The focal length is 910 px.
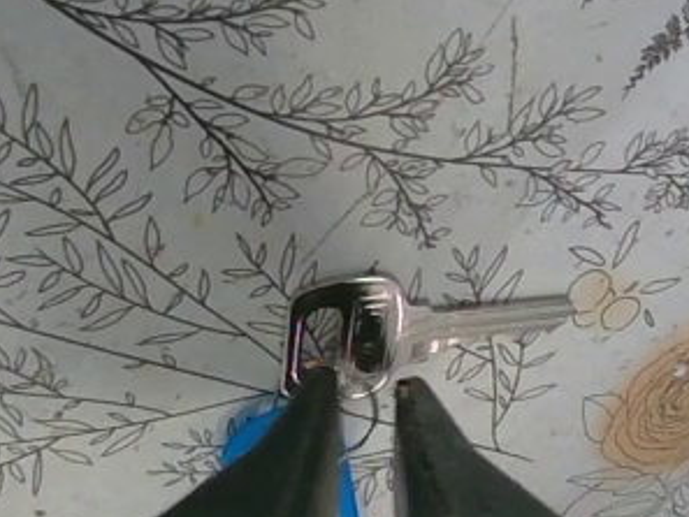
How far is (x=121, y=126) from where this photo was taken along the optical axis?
11.7 centimetres

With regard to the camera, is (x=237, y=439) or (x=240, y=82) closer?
(x=240, y=82)

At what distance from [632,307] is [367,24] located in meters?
0.080

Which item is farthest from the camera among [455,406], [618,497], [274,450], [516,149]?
[618,497]

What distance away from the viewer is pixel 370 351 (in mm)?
153

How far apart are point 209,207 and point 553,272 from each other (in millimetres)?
62

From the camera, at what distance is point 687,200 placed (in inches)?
6.11

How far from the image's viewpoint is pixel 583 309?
0.163 m

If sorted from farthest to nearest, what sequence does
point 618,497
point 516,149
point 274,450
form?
point 618,497
point 516,149
point 274,450

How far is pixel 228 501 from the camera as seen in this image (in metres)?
0.090

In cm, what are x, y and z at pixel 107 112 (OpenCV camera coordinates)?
(-3.0, -1.8, 11.6)

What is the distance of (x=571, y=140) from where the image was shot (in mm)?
140

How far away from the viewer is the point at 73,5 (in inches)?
4.22

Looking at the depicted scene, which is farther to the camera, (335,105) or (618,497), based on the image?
(618,497)

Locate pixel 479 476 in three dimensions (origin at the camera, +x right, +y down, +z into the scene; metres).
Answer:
(0.015, 0.024, 0.099)

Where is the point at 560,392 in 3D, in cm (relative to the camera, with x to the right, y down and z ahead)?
(4.2, 2.6, 17.5)

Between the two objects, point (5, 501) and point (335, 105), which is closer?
point (335, 105)

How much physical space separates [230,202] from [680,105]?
2.85 inches

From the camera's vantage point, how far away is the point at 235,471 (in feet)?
0.330

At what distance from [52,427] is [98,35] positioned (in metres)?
0.064

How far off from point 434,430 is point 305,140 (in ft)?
0.142

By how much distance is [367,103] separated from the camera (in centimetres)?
12.6
